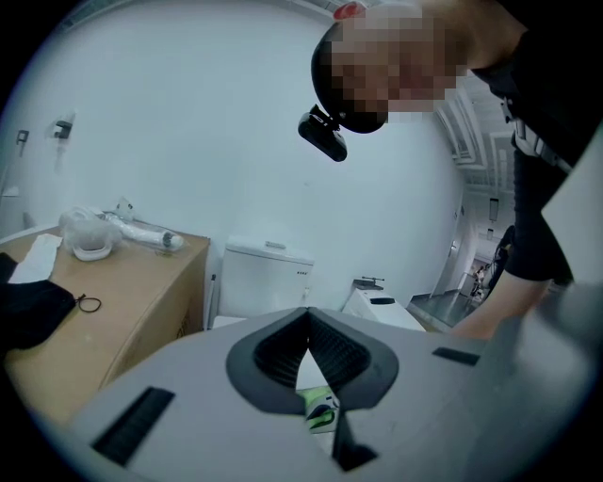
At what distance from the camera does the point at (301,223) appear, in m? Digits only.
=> 0.769
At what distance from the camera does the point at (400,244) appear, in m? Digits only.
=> 1.170
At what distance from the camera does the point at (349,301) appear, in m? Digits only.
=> 1.001
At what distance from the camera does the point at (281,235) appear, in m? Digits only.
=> 0.742
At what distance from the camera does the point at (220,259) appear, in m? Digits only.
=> 0.654
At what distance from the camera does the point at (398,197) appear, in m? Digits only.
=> 1.018
